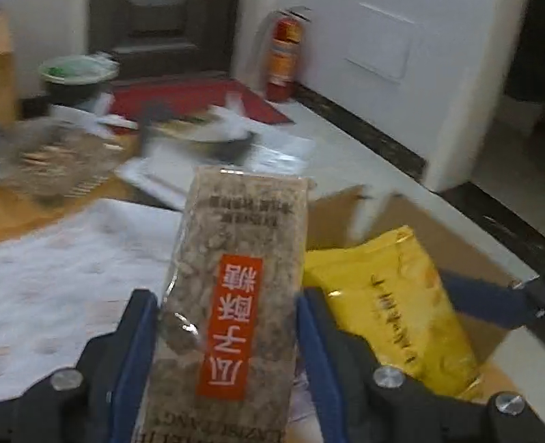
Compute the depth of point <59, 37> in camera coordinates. About 1484 millimeters from the camera.
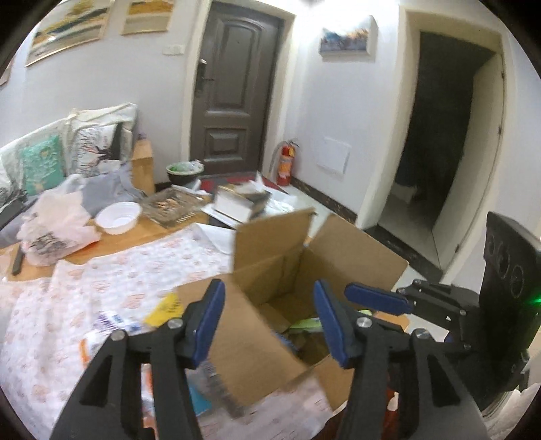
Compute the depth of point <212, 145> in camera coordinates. About 1957 millimeters from the camera.
